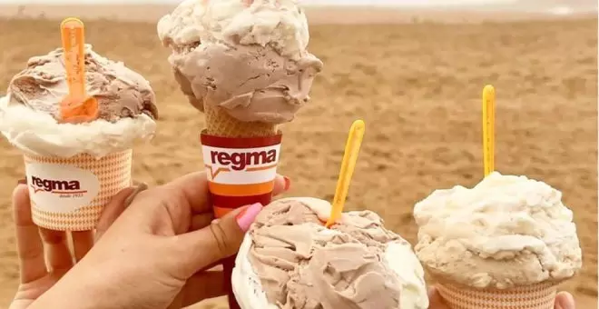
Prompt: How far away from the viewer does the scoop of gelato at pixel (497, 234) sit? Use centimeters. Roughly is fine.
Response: 77

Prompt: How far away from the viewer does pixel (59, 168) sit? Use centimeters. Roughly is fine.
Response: 85

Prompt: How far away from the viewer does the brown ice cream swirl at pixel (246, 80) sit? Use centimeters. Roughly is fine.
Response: 81

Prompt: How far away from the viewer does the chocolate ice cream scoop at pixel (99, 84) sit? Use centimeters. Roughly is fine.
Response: 85

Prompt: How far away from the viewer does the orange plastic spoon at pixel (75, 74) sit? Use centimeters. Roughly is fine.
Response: 83

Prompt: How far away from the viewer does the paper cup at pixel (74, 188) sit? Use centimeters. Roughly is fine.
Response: 85

